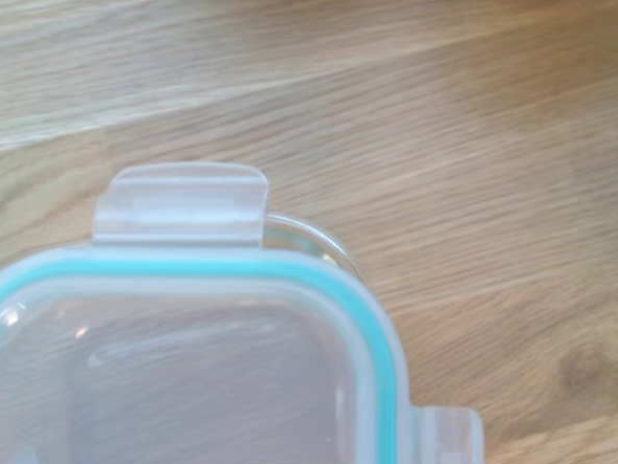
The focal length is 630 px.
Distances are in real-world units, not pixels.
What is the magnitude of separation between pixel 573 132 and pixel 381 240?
0.087 metres

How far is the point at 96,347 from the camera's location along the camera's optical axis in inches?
8.55

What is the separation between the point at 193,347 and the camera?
218 millimetres

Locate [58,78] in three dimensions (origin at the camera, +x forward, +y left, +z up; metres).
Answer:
(0.259, 0.102, 0.063)

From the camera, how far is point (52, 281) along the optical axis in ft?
0.718

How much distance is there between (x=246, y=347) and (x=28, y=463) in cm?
8.1

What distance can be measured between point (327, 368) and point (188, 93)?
0.405ft

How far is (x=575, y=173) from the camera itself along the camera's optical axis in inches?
9.62

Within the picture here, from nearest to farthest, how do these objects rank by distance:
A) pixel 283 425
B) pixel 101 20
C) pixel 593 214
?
pixel 283 425, pixel 593 214, pixel 101 20

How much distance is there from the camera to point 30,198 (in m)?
0.248

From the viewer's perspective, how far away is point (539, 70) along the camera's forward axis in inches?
10.01

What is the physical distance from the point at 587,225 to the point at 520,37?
8.1 centimetres

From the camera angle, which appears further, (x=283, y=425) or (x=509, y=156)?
(x=509, y=156)

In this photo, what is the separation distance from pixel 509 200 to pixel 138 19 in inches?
6.61

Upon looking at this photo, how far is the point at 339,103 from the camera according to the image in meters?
0.253

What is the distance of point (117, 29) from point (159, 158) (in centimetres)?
6.0

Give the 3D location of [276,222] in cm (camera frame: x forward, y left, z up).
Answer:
(24.2, 1.3, 0.4)

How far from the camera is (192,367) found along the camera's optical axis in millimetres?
217

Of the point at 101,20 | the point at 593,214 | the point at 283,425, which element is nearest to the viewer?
the point at 283,425

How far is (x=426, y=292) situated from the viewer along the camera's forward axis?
235 mm

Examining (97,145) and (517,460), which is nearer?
(517,460)

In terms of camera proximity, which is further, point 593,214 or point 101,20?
point 101,20

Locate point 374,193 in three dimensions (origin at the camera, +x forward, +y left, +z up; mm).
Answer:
(244, -26, 15)
